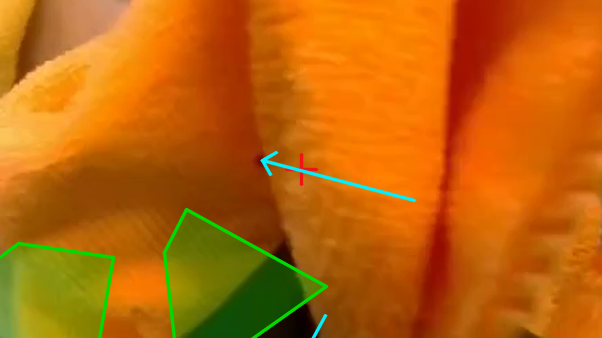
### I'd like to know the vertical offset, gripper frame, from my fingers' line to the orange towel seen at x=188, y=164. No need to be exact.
up 25 millimeters

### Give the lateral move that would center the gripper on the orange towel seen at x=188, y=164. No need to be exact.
left 33 millimeters

